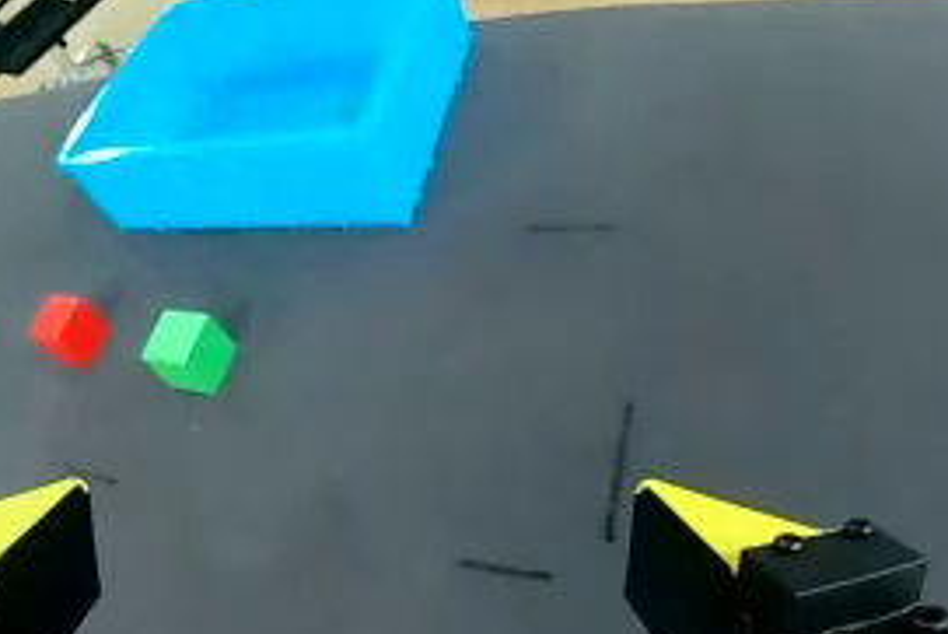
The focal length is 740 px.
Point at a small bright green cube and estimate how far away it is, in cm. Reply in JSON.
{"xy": [190, 348], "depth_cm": 34.8}
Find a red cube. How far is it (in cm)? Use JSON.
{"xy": [71, 331], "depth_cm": 40.2}
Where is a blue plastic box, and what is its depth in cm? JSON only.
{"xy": [281, 103], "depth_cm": 50.4}
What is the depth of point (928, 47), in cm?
32.3
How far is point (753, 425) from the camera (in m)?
0.25
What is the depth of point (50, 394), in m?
0.41
